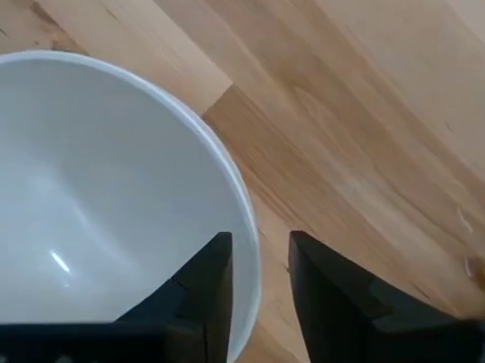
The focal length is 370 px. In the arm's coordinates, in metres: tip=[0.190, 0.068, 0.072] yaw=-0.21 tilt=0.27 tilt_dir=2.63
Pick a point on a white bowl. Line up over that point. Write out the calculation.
White bowl: at (72, 183)
Going straight down, the gripper lands at: (294, 173)
Error right in the image ≈ -0.112 m
Error up in the image ≈ -0.004 m
Image right, in the arm's axes = (cos(yaw), sin(yaw)) = (cos(-0.21), sin(-0.21)) = (0.978, -0.208)
Image up, in the arm's axes = (-sin(yaw), cos(yaw)) = (0.208, 0.978)
Move = error right * image right + error up * image up = -0.112 * (0.978, -0.208) + (-0.004) * (0.208, 0.978) = (-0.110, 0.019) m
New position = tip + move = (0.190, 0.068) + (-0.110, 0.019) = (0.080, 0.087) m
Distance to move = sqrt((-0.110)^2 + 0.019^2) = 0.112 m
Lined up already (within 0.02 m)? 0.112 >= 0.02, so no
